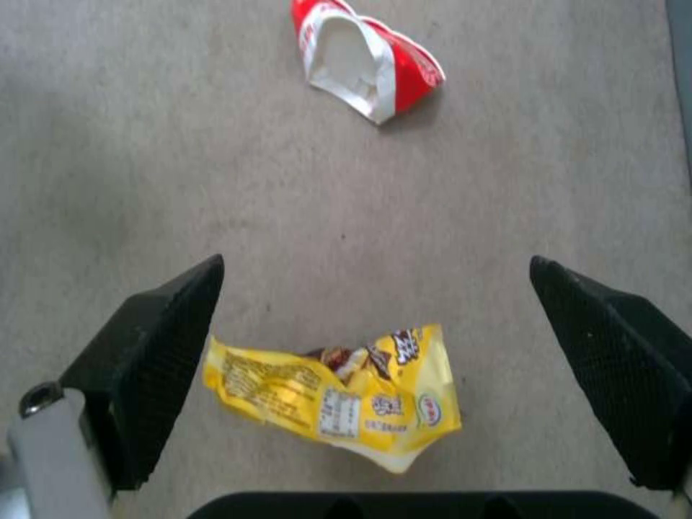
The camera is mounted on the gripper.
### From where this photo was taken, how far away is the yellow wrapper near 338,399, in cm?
26.4 cm

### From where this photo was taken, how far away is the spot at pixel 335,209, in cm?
32.7 cm

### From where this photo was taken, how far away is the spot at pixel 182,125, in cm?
32.4 cm

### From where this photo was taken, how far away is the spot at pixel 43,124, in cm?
30.3 cm

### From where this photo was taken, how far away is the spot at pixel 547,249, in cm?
35.5 cm

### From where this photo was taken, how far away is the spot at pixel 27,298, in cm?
26.7 cm

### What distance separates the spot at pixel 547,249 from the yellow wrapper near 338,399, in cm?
24.5 cm

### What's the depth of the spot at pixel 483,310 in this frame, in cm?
32.6 cm

